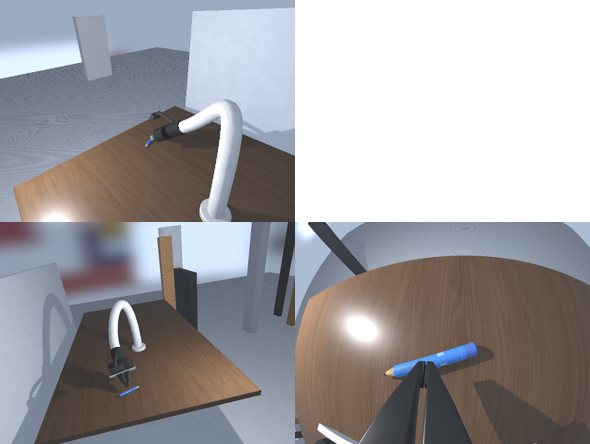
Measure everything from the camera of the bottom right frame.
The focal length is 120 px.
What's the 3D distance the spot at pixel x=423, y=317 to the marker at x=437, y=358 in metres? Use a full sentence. The segment joining the spot at pixel x=423, y=317 and the marker at x=437, y=358 has a length of 0.055 m.
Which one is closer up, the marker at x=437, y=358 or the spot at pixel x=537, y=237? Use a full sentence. Between the marker at x=437, y=358 and the spot at pixel x=537, y=237, the lens is nearest to the marker at x=437, y=358.
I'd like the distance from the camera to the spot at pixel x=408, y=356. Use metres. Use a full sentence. From where the picture was taken, the spot at pixel x=408, y=356 is about 0.129 m away.
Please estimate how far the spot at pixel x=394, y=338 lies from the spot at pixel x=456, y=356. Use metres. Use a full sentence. The distance separating the spot at pixel x=394, y=338 and the spot at pixel x=456, y=356 is roughly 0.078 m.
